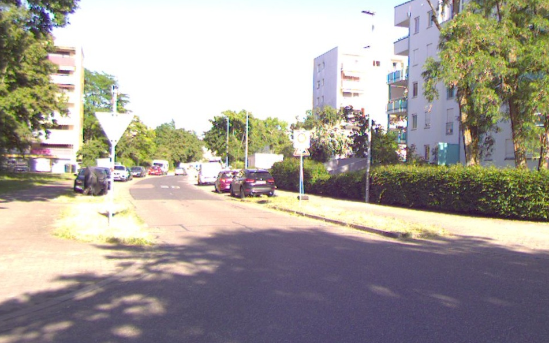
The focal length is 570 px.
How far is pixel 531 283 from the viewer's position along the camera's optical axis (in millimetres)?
7671

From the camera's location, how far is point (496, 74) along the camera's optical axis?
20.5 meters

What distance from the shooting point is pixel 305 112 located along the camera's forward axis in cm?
6150

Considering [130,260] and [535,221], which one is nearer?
[130,260]

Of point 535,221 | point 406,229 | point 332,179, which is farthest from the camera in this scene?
point 332,179

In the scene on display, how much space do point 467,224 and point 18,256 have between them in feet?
37.0

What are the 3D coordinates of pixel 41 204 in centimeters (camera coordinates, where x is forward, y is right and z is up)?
(2004, -778, -106)

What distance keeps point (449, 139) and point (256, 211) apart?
89.9 feet

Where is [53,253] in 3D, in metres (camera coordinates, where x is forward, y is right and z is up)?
(10.24, -3.77, -1.37)

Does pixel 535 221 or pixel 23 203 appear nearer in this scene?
pixel 535 221

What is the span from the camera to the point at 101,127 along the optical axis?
13531mm

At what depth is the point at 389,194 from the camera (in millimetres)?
24584

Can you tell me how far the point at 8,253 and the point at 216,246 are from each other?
3628mm

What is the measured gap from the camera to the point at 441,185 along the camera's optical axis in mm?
20422

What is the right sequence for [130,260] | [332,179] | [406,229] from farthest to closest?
[332,179] → [406,229] → [130,260]

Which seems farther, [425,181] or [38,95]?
[38,95]

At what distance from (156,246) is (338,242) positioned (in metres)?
3.68

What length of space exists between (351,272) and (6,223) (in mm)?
9060

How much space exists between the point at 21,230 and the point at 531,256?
10.5m

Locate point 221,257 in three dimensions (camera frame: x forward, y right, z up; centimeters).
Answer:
(996, -89, -144)

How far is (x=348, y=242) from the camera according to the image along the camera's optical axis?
11808 mm

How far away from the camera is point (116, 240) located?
12.1 meters

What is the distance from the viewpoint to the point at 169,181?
49.8 metres
